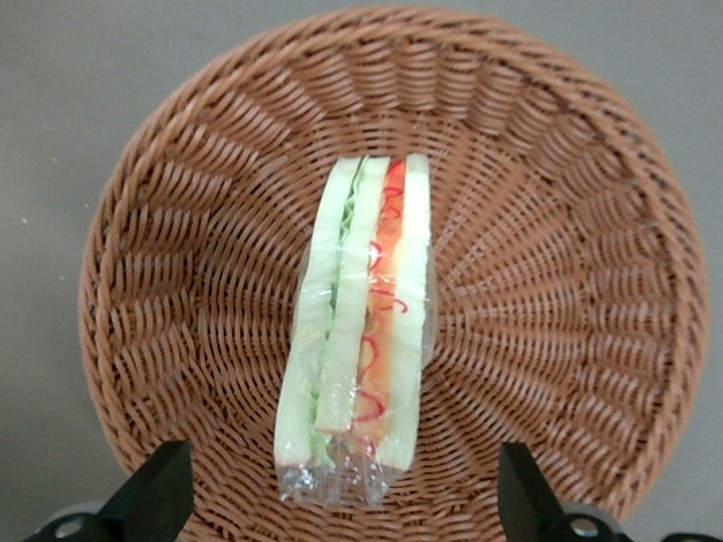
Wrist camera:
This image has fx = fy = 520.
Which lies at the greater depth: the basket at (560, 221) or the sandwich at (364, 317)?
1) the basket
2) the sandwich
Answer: 1
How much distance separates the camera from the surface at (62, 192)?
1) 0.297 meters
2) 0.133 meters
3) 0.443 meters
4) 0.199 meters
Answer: 1
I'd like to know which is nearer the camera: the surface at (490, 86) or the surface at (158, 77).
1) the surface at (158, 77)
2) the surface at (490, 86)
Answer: 2
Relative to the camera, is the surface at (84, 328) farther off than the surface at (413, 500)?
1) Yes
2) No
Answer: 2
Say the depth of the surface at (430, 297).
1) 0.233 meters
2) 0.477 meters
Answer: 1
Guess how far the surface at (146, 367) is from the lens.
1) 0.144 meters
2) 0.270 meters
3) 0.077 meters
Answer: 2
